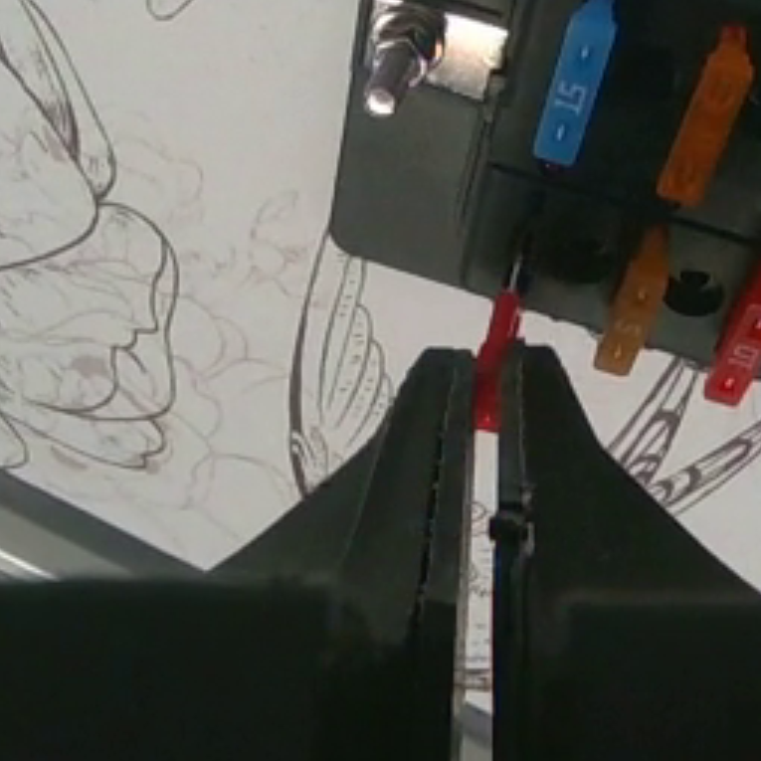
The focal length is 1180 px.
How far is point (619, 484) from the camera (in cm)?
9.7
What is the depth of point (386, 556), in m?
0.08
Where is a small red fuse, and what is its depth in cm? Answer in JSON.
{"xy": [723, 82], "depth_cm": 12.5}
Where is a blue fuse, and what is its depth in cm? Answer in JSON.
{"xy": [592, 28], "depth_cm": 12.3}
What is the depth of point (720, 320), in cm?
15.5
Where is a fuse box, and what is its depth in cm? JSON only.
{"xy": [658, 16], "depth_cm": 13.0}
